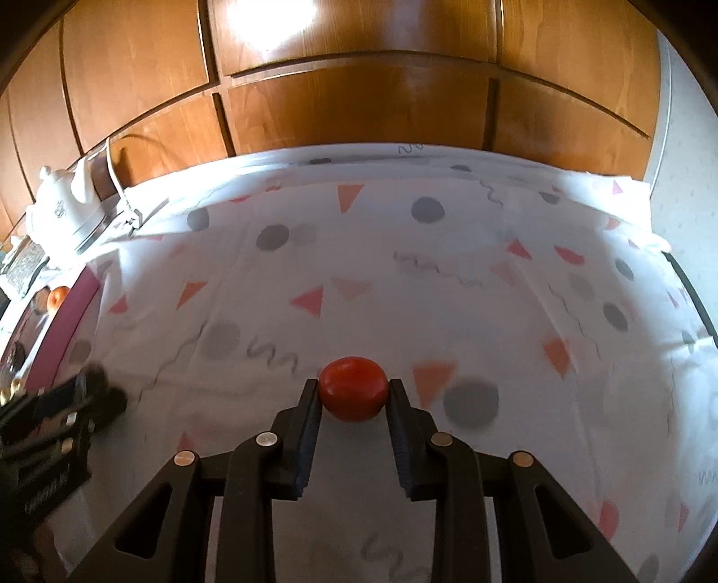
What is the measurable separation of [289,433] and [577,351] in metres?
0.175

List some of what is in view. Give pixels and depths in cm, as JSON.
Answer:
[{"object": "small red tomato", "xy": [355, 388], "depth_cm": 10.6}]

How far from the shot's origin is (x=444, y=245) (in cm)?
20.9

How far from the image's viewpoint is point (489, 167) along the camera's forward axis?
30.1 cm

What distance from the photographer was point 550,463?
0.097 m

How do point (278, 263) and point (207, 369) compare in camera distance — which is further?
point (278, 263)

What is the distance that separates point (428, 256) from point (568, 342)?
12.2 centimetres

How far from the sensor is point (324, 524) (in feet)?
0.306

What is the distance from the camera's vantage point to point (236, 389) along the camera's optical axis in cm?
14.1

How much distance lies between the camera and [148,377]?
14.3 cm

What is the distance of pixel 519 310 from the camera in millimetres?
162

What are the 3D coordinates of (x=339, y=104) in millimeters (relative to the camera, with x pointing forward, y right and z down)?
(292, -18, -279)

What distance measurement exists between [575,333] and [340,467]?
6.72 inches

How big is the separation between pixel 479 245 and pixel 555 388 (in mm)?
132

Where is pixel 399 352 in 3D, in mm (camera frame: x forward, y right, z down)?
(151, 26, 22)

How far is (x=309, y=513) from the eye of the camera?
0.318ft

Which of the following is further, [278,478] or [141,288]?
[141,288]

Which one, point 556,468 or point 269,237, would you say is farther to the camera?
point 269,237
